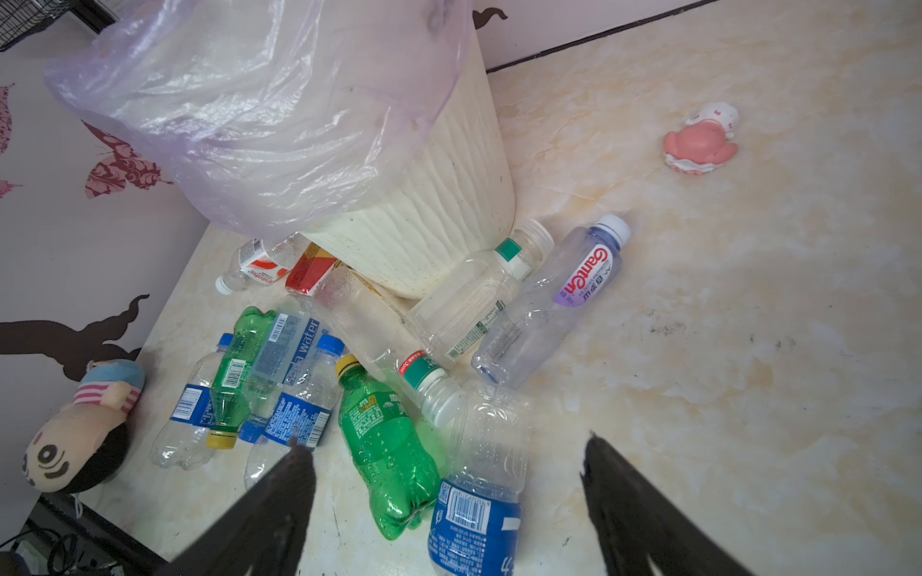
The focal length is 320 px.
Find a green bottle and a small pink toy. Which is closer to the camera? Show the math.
Green bottle: pixel (395, 464), depth ≈ 27.6 cm
Small pink toy: pixel (699, 149), depth ≈ 30.9 cm
Depths: 27.6 < 30.9
Closer to the camera: green bottle
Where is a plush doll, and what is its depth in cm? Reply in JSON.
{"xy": [78, 449], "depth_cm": 44.5}
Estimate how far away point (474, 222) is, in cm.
31.5
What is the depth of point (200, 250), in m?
0.700
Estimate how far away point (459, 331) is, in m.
0.309
